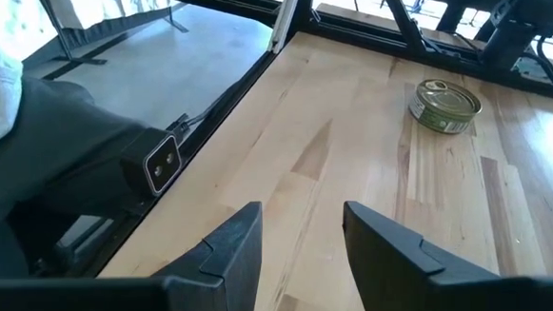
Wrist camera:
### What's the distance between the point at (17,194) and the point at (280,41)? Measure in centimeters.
They're about 45.9 centimeters apart.

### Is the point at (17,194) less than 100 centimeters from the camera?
yep

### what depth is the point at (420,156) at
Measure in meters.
I'd estimate 0.375 meters.

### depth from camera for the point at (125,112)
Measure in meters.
Somewhere near 1.650 meters.

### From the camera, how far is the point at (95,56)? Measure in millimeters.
Around 2020 millimeters.

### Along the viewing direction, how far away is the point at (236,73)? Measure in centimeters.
Around 204.5 centimeters.

